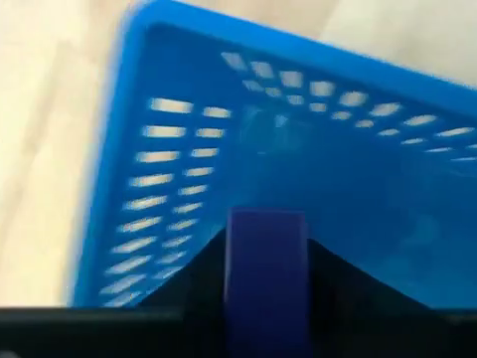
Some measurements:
Query: Are the gripper and the basket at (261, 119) aligned to within 2 centimeters?
Result: No.
Query: depth of the basket
Measure in centimetres.
Result: It's roughly 12.6 centimeters from the lens.
